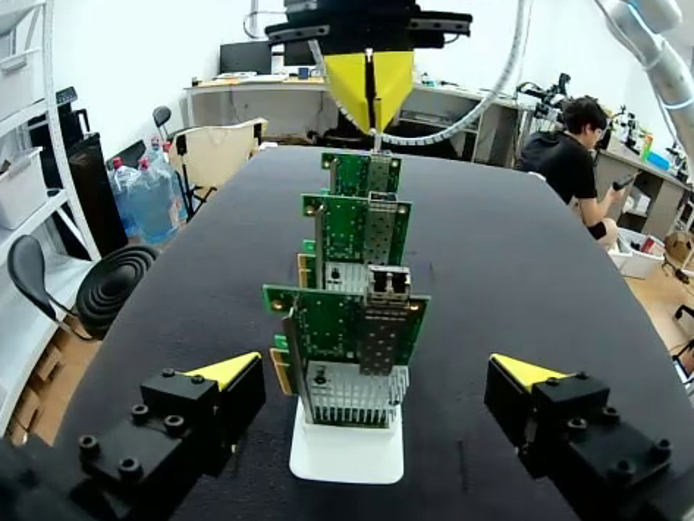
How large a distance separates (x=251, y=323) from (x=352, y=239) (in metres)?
0.156

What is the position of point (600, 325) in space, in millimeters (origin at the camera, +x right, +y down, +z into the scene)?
(309, 85, 280)

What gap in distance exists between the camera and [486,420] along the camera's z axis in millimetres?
211

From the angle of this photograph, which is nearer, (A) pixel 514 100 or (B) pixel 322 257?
(B) pixel 322 257

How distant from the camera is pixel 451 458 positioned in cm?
18.8

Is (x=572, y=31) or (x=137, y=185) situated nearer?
(x=137, y=185)

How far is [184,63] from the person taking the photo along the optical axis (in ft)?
6.882

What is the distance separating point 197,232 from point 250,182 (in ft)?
0.542

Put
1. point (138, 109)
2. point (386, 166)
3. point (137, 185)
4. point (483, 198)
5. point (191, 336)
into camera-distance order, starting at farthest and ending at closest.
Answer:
point (138, 109)
point (137, 185)
point (483, 198)
point (191, 336)
point (386, 166)

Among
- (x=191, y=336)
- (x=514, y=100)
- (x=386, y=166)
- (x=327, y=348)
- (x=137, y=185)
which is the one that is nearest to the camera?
(x=327, y=348)

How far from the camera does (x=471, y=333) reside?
0.284 metres

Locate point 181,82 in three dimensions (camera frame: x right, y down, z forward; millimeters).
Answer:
(-1546, -1565, 2164)

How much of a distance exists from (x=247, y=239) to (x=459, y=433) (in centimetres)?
33.1

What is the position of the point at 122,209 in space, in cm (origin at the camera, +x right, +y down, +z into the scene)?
(-135.9, -28.4, 147.9)

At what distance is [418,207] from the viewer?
0.478 metres

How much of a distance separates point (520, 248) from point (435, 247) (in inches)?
5.36

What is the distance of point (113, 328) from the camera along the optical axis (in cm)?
25.8

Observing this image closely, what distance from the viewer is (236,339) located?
27.1 cm

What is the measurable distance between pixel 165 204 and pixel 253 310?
1616mm

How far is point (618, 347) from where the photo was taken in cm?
25.1

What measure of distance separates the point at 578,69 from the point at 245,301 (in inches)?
140.78

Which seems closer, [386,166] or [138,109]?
[386,166]

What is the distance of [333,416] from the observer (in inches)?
6.77
